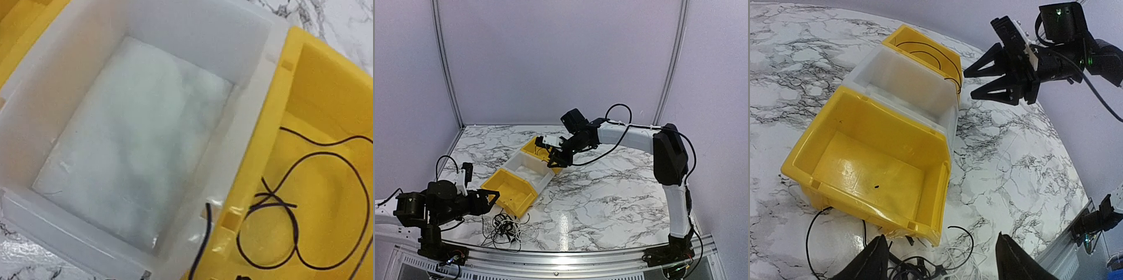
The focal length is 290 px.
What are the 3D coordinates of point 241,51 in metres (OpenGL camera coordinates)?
(0.038, 0.061, -0.187)

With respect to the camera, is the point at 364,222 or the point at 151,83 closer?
the point at 364,222

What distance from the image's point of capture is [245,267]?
0.605 feet

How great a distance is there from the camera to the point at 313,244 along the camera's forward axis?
0.196 meters

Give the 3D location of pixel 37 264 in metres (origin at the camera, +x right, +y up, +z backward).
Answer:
(-0.102, -0.085, -0.165)

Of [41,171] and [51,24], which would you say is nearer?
[51,24]

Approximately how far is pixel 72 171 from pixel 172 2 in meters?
0.132

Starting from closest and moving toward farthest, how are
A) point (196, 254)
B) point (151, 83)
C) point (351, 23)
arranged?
1. point (196, 254)
2. point (151, 83)
3. point (351, 23)

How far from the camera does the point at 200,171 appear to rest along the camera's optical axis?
0.197 m

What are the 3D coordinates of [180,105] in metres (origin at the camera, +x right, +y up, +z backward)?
(-0.005, 0.026, -0.214)

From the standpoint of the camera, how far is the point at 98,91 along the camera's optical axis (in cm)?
20.7

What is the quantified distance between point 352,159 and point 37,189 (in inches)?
9.73

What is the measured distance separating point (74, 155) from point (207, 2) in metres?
0.135

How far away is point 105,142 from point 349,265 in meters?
0.191

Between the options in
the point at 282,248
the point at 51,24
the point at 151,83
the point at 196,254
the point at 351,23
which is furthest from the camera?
the point at 351,23

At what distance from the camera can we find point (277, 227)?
7.73 inches

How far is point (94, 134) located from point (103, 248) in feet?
0.289

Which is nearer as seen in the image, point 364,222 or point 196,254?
point 196,254

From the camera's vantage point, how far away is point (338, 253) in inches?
7.00

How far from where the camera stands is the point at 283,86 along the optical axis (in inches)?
5.57

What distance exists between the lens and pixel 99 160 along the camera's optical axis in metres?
0.192

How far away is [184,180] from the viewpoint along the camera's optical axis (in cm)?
19.7

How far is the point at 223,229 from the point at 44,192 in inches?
5.10
